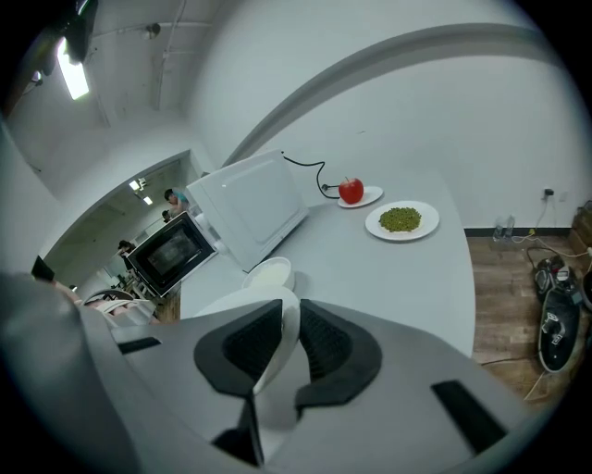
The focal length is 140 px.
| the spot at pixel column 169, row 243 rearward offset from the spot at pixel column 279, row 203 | 115 mm. |
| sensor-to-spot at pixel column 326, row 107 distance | 901 mm. |
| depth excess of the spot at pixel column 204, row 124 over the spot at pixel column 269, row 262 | 1343 mm. |
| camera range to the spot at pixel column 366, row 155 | 971 mm. |
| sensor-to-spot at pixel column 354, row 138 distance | 944 mm. |
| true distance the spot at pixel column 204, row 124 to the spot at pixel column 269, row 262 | 2571 mm. |
